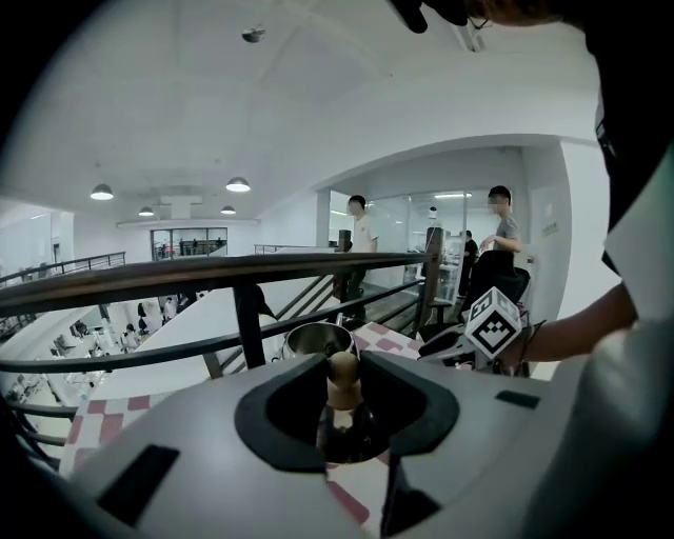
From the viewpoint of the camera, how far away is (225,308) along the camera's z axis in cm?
150.2

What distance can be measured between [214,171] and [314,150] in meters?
2.95

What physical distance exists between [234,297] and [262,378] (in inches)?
15.39

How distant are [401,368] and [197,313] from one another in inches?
77.28

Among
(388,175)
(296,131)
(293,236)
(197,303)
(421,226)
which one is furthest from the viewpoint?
(293,236)

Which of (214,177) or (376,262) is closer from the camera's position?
(376,262)

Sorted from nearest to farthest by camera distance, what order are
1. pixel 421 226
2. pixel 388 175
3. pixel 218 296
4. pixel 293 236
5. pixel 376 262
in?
pixel 376 262, pixel 218 296, pixel 388 175, pixel 421 226, pixel 293 236

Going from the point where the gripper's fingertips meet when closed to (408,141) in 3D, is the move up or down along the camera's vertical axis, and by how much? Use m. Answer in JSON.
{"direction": "up", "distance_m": 1.498}

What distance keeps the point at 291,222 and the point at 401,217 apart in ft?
9.15

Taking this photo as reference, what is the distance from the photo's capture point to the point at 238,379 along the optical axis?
61 mm

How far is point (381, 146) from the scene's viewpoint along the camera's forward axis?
1.61 meters

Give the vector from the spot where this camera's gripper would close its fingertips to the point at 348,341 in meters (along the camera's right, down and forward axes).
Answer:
(0.006, 0.055, 0.126)

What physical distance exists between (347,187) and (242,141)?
8.078ft

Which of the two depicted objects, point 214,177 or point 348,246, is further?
point 214,177

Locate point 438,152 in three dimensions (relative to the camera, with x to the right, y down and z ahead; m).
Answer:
(1.080, -1.308, 1.313)

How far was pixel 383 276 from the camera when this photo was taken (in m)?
3.71

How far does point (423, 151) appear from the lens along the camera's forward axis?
1.37m

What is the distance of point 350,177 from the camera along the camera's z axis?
2.39 meters

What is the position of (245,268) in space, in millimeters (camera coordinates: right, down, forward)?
(-236, -9, 371)

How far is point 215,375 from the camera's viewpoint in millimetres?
1372

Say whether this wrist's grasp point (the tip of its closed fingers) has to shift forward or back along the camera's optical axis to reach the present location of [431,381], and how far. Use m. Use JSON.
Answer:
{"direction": "back", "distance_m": 0.053}

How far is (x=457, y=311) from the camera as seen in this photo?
2.58 meters

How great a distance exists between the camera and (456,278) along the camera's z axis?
292.7cm

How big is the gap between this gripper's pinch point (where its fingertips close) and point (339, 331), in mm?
151

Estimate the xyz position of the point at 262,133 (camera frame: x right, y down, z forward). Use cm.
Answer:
(-138.3, -253.7, 217.7)

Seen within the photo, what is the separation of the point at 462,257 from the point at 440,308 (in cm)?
235.9

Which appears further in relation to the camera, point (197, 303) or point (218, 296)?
point (218, 296)
